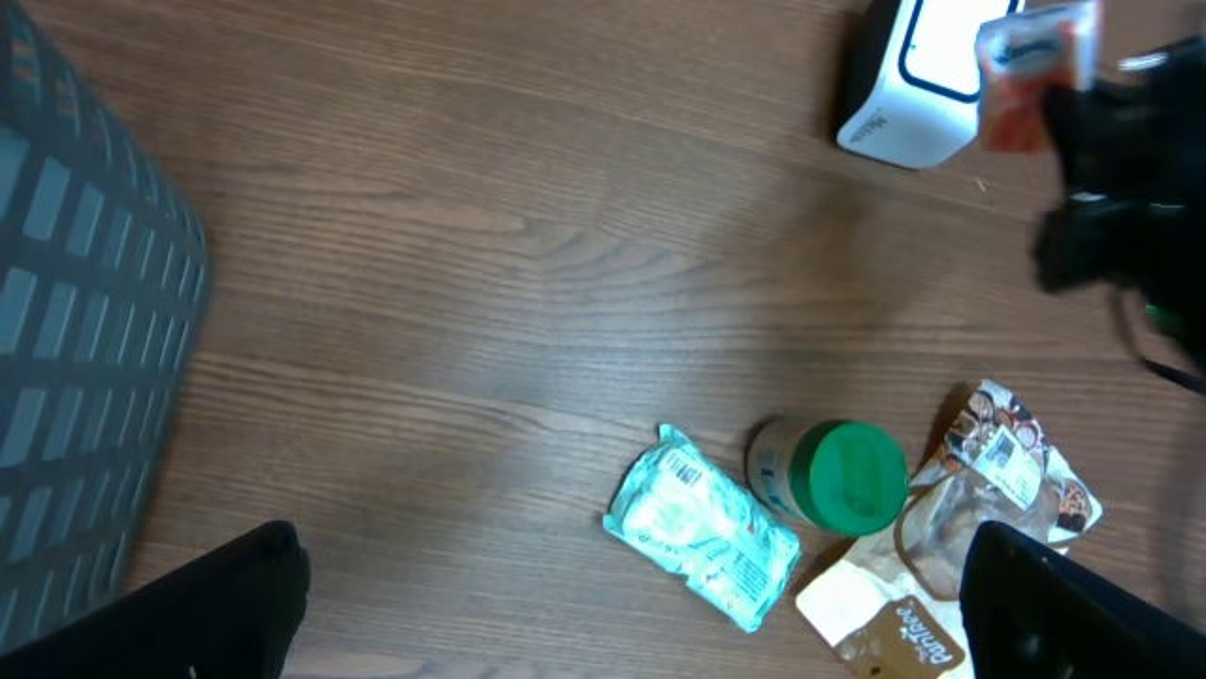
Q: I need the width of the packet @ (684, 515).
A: 6.9 cm
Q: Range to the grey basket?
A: 24.0 cm
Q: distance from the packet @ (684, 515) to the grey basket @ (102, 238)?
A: 32.9 cm
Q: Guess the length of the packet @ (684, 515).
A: 12.2 cm
